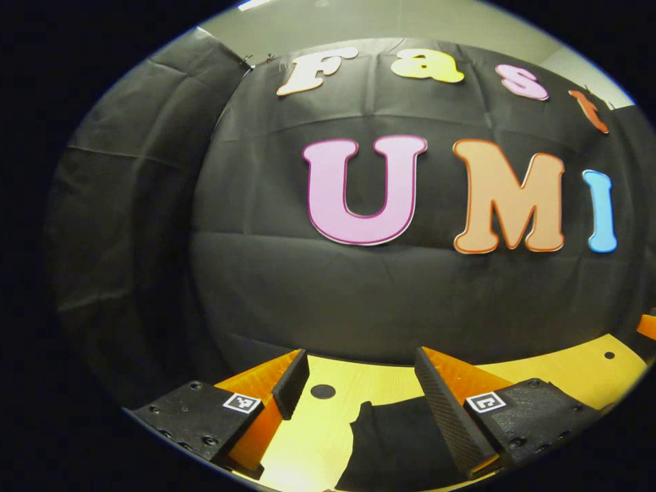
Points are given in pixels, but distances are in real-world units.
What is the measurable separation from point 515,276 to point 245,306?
28.18 inches

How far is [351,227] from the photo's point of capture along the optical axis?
0.495 metres

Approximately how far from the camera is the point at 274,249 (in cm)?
55.4

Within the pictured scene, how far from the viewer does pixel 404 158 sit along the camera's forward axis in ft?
1.427

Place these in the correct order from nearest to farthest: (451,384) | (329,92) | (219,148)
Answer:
(451,384)
(329,92)
(219,148)

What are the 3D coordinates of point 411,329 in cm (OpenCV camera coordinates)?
(19.0, 22.6, 44.6)

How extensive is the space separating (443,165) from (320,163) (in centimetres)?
30.1

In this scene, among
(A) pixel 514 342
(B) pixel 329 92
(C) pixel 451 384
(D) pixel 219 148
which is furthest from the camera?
(D) pixel 219 148

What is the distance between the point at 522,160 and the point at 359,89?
19.65 inches

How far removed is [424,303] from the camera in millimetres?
437

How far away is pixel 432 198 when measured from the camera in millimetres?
420

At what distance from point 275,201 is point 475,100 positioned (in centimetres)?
64.9

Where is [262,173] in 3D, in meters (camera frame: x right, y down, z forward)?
(-0.198, -0.235, 0.579)

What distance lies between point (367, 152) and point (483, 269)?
41.4 centimetres

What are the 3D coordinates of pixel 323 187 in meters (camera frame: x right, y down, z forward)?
(-0.014, -0.163, 0.517)

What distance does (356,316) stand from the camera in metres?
0.486

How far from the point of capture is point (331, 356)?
507 millimetres

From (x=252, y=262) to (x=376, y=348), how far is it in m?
0.413

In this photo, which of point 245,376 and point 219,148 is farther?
point 219,148

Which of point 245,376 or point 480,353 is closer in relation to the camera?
point 245,376

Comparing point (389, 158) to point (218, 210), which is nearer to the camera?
point (389, 158)

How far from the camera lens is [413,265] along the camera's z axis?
0.444 m

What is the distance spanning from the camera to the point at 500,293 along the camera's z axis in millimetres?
369
